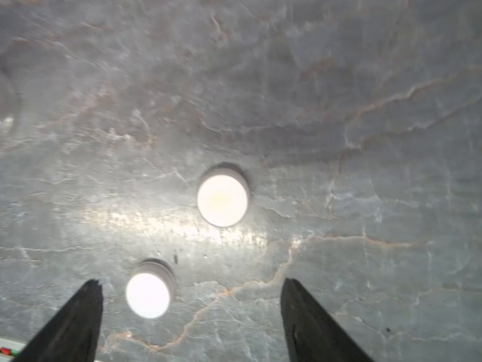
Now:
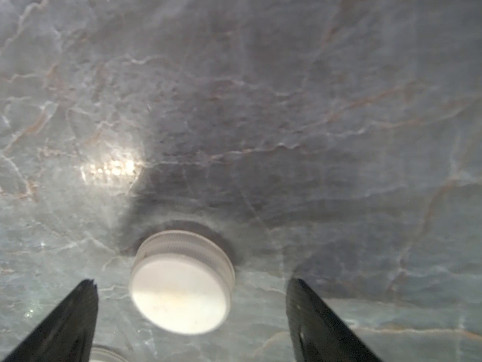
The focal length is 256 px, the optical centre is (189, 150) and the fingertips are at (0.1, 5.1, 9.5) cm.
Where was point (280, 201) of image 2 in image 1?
[276, 153]
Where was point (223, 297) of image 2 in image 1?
[246, 203]
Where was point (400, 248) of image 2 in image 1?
[330, 182]
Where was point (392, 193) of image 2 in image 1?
[324, 151]
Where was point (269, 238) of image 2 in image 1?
[270, 174]
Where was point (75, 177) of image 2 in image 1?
[178, 134]
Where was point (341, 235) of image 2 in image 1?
[303, 174]
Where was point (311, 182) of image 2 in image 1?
[290, 144]
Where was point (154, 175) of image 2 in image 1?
[218, 136]
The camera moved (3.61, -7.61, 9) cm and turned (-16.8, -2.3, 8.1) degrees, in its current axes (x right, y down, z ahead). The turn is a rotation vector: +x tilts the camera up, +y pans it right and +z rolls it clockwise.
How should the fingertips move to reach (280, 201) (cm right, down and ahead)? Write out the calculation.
Same point in image 1: (276, 153)
Lens distortion: small
With the camera's turn undone = (276, 153) rotated by (16.8, 2.3, -8.1) degrees = (286, 61)
Disparity in y = 61 - 201 = -140 px
Pixels from centre = 61 - 150 = -89 px
Depth = (focal length * move down - pixels from centre * move ahead) / disparity = (256 * (-7.61) - (-89) * 9) / (-140) = (-1948.16 - (-801)) / (-140) = -1147.16 / (-140) = 8.2 cm
Right of the camera = (x - centre x) * depth / focal length = (280 - 189) * 8.2 / 256 = 2.9 cm
Down from the camera = (y - centre y) * depth / focal length = (201 - 150) * 8.2 / 256 = 1.6 cm
From the fingertips = (right, down, depth) - fingertips = (2.9, 1.6, 8.2) - (0.1, 5.1, 9.5) = (2.8, -3.5, -1.3) cm
Would closing now pinch that exact spot? no
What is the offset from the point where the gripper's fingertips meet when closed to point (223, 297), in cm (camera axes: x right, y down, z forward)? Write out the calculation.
Same point in image 1: (246, 203)
Lens distortion: small
With the camera's turn undone = (246, 203) rotated by (16.8, 2.3, -8.1) degrees = (258, 118)
Disparity in y = 118 - 297 = -179 px
Pixels from centre = 118 - 150 = -32 px
Depth = (focal length * move down - pixels from centre * move ahead) / disparity = (256 * (-7.61) - (-32) * 9) / (-179) = (-1948.16 - (-288)) / (-179) = -1660.16 / (-179) = 9.3 cm
Right of the camera: about 1.2 cm
Down from the camera: about 5.0 cm
From the fingertips = (right, down, depth) - fingertips = (1.2, 5.0, 9.3) - (0.1, 5.1, 9.5) = (1.1, -0.1, -0.2) cm
Would closing now pinch that exact spot? yes
